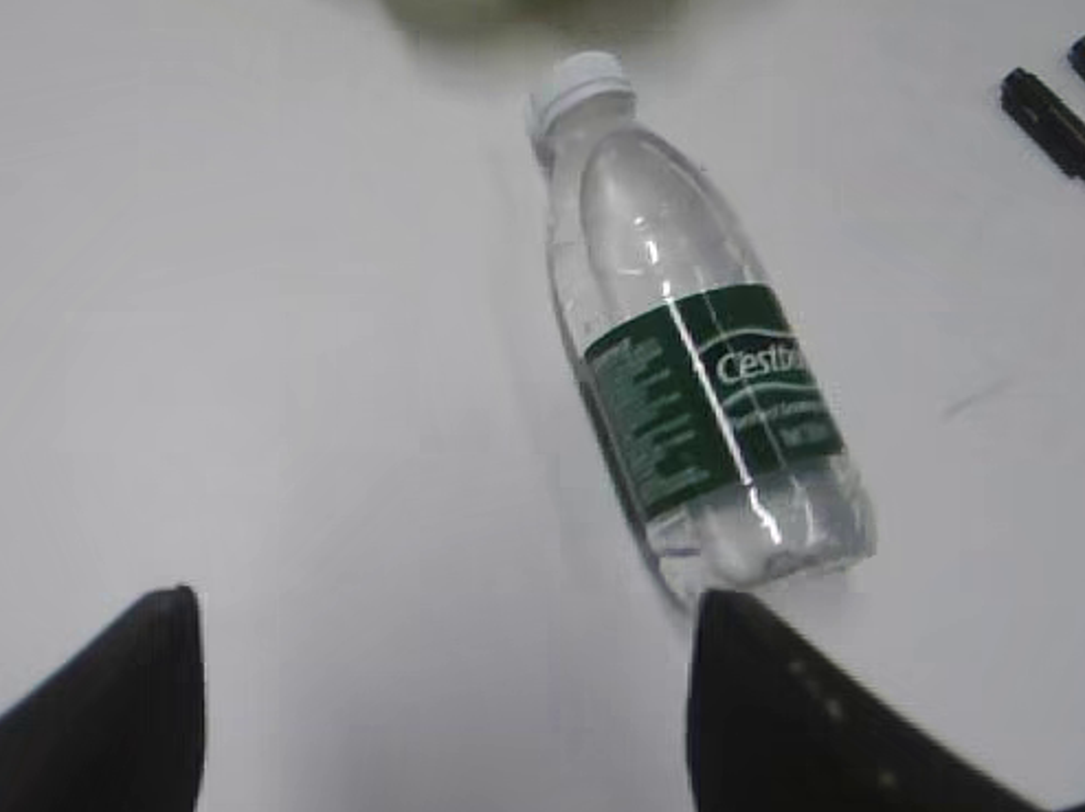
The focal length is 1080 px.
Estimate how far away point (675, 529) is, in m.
0.298
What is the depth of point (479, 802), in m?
0.301
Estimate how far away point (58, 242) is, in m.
0.357
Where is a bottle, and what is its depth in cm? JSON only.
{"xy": [706, 371], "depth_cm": 29.8}
